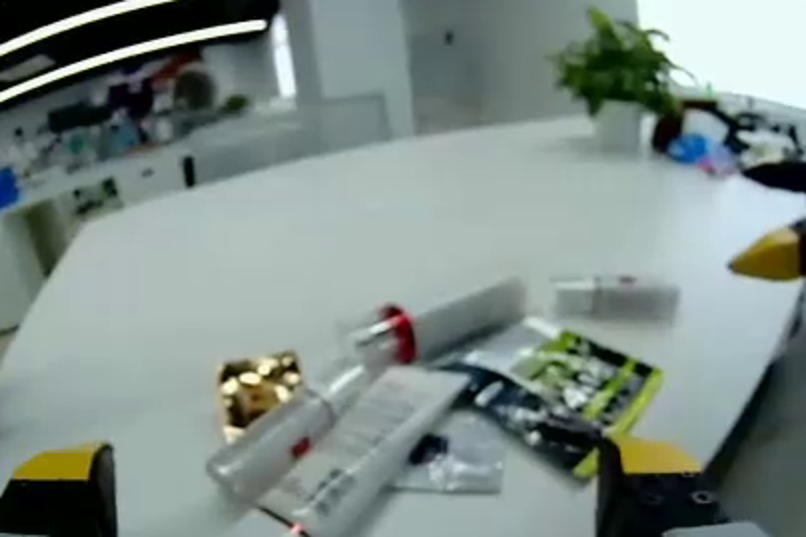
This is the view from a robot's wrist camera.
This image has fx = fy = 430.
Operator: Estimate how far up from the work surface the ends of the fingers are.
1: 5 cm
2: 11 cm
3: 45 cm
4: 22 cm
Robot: 2
